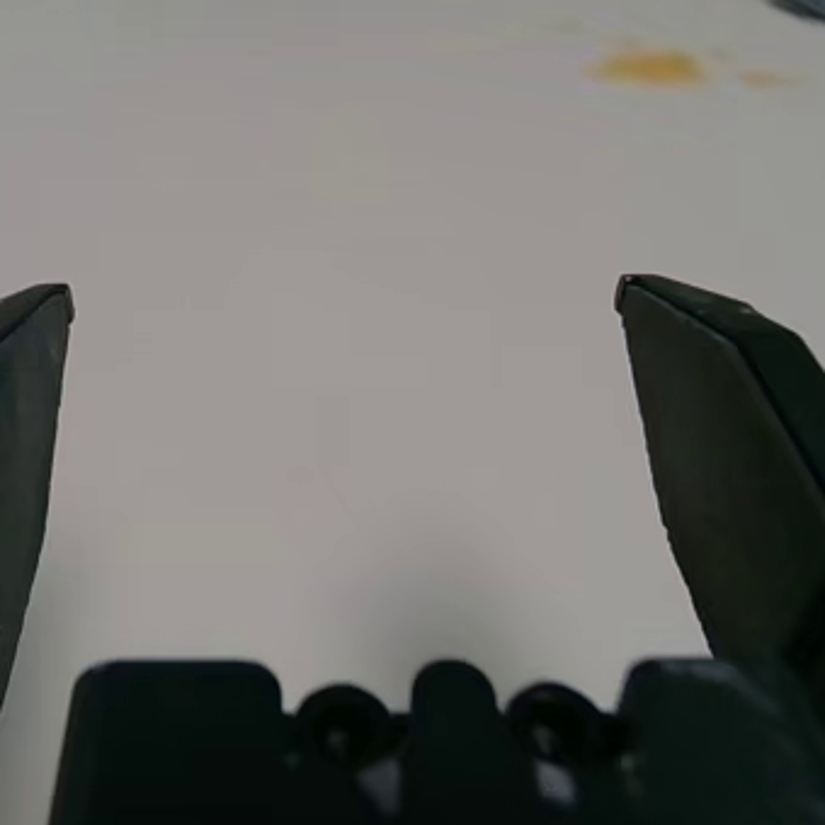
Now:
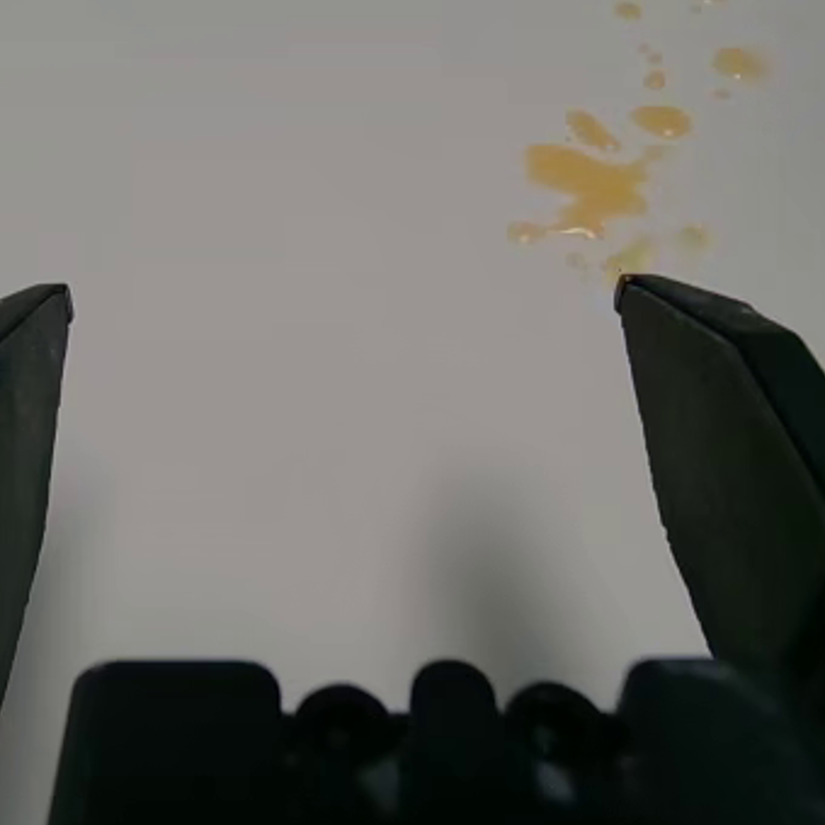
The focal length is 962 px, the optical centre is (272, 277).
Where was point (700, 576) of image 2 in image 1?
on the gripper
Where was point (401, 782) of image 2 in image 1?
on the gripper
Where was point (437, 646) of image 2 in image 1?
out of view
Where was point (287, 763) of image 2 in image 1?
on the gripper
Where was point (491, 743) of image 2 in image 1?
on the gripper
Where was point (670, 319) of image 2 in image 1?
on the gripper
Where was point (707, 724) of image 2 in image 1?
on the gripper
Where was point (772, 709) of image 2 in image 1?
on the gripper
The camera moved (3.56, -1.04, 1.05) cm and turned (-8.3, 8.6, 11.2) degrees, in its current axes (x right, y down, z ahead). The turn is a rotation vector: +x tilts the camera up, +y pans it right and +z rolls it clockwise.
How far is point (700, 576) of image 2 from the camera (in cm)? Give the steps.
Match in image 1: it moves with the camera, so can't triangulate
Estimated depth ≈ 10.1 cm
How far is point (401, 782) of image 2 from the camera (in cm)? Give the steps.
Match in image 1: it moves with the camera, so can't triangulate
Estimated depth ≈ 5.9 cm
